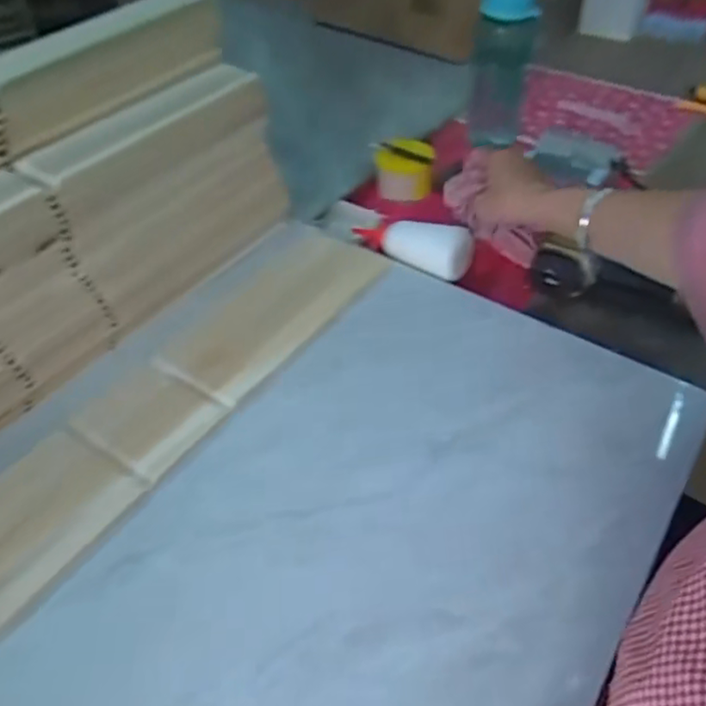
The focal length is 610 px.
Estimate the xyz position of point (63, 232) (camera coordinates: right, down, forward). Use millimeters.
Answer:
(-256, -107, 544)

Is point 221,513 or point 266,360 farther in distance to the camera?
point 266,360

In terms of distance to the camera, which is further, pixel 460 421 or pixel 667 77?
pixel 667 77

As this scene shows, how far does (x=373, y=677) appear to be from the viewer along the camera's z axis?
42.4 centimetres

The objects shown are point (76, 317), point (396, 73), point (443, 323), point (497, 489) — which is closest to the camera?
point (497, 489)

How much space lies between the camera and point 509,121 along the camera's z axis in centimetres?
96.8

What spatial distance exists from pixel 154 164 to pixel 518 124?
0.63 meters

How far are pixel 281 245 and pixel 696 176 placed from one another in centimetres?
64.5

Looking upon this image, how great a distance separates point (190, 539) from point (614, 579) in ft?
1.08

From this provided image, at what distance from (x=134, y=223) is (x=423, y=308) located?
0.31m

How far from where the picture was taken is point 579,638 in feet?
1.43

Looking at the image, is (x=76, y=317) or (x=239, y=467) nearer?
(x=239, y=467)

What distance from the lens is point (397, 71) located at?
3.878 ft

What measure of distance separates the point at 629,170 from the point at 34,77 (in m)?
0.77

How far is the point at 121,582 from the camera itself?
466 mm

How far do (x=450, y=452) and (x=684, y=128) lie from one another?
76.2cm

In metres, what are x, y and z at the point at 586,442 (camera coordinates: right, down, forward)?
(0.209, 0.081, 0.550)

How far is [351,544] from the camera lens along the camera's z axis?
49.3 centimetres

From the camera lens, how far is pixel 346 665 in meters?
0.43

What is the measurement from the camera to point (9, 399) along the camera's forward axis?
0.56m

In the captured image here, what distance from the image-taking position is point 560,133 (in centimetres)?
97.3

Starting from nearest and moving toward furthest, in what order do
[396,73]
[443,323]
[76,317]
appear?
[76,317], [443,323], [396,73]

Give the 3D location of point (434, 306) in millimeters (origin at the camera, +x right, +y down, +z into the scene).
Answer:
(91, -51, 687)
